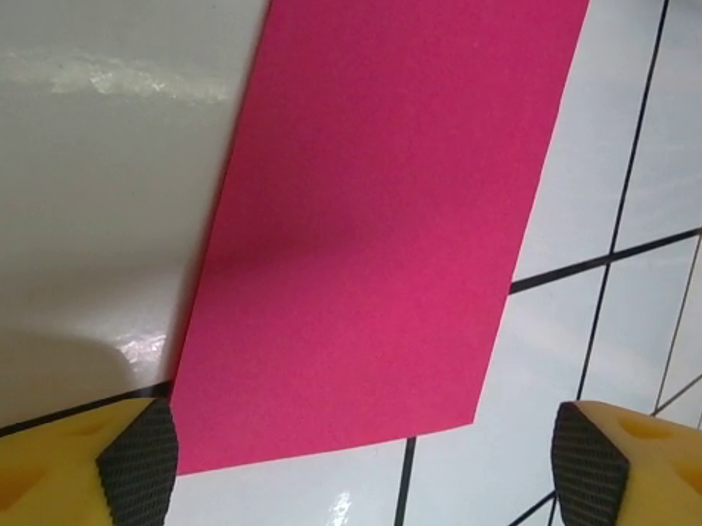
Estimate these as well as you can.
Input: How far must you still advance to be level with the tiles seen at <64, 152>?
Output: roughly 6 mm
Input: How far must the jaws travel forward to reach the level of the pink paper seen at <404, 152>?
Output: roughly 49 mm
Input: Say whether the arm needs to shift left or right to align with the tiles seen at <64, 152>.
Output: left
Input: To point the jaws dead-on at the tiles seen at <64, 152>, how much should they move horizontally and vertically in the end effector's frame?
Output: 41 mm left, then 44 mm up
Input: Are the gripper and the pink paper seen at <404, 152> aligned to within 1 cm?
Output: no
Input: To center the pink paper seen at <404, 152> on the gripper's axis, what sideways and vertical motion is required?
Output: 9 mm right, then 29 mm up
